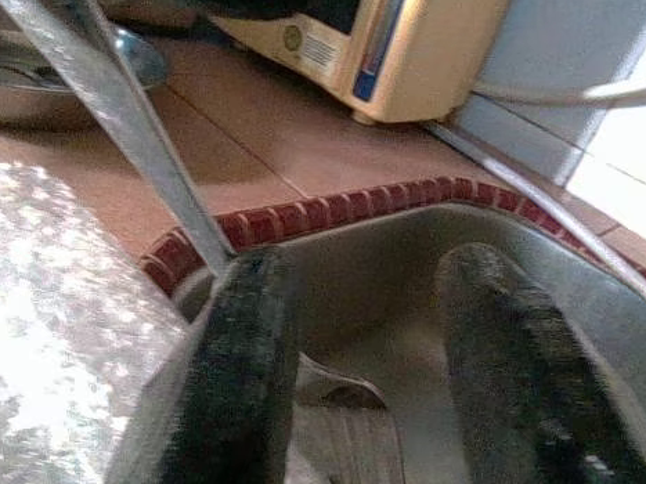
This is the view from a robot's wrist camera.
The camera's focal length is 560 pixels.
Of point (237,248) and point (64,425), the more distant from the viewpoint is point (237,248).
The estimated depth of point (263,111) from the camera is 411 mm.
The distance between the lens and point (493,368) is 72 mm.
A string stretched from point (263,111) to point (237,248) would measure 171 mm.
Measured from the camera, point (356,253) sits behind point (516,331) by 283 mm.
